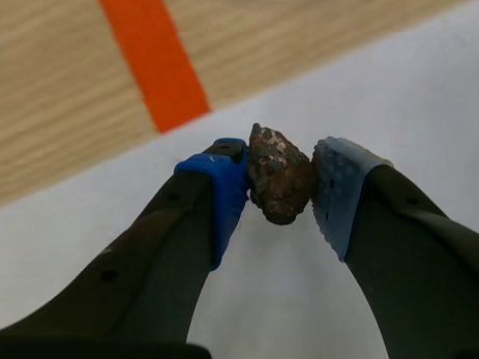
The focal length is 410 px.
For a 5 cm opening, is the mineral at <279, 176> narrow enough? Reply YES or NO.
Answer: YES
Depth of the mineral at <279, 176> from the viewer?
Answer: 13.6 cm
